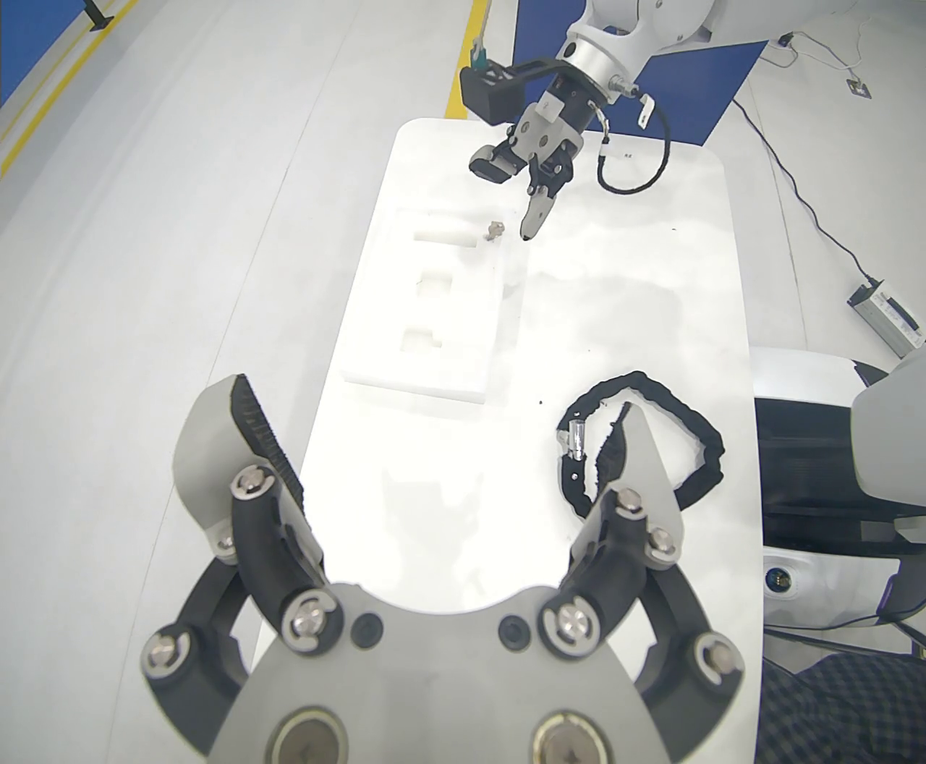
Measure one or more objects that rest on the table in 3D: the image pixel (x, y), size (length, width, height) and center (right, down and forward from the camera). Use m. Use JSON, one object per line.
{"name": "white foam tray", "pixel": [430, 291], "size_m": [0.317, 0.206, 0.042], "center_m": [-0.044, -0.135, 0.509]}

